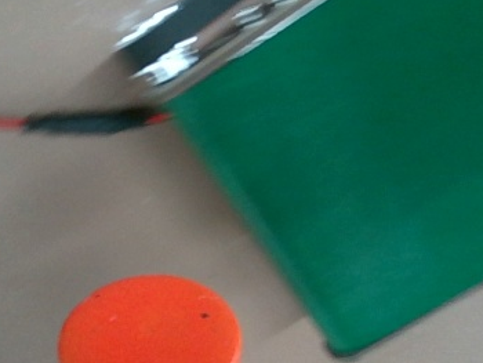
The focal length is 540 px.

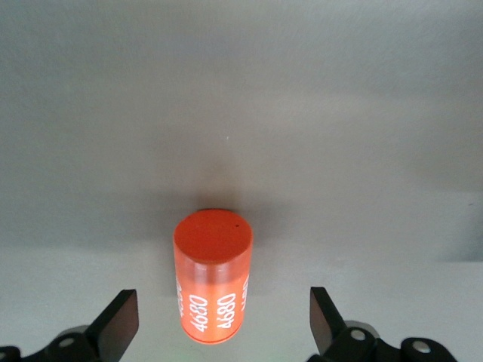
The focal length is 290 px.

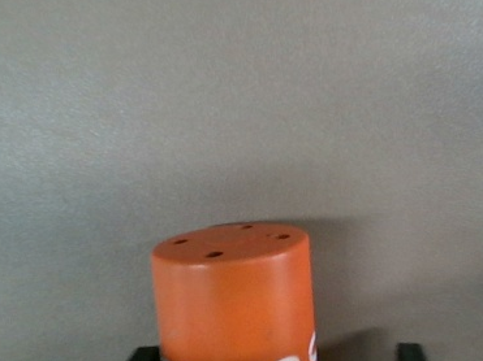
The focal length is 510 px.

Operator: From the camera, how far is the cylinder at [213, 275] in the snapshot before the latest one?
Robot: about 15.9 cm
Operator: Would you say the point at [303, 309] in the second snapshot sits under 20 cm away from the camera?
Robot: no
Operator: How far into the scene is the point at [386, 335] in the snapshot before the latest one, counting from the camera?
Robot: about 28.9 cm
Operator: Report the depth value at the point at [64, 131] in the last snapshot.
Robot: about 17.3 cm
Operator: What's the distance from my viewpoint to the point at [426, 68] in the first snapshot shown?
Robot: about 21.2 cm
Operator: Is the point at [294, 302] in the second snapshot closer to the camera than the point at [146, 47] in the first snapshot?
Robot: no
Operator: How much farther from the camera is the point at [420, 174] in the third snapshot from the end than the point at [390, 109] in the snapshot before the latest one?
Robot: 7.0 cm
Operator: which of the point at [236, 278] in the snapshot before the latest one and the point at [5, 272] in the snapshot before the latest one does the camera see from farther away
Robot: the point at [5, 272] in the snapshot before the latest one
